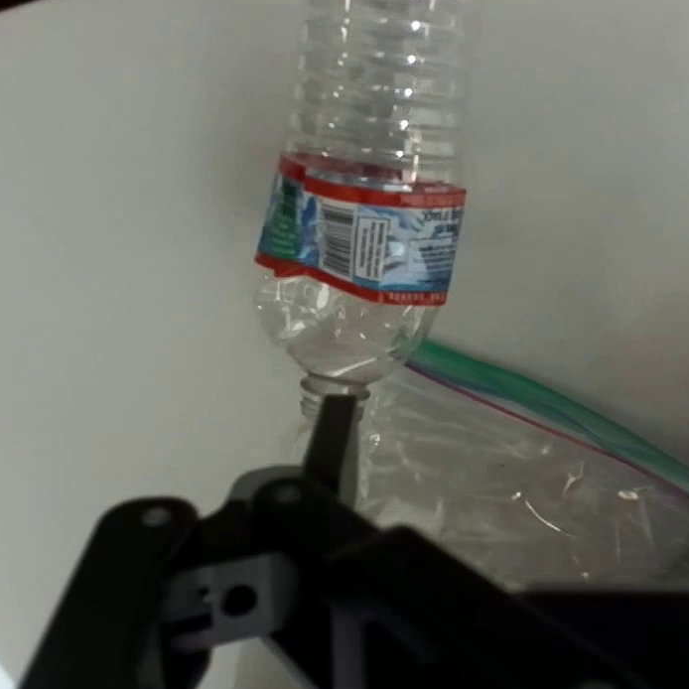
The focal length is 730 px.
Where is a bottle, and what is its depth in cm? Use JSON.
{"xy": [362, 224], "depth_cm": 25.3}
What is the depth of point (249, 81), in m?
0.284
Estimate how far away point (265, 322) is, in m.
0.304
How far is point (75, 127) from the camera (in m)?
0.284
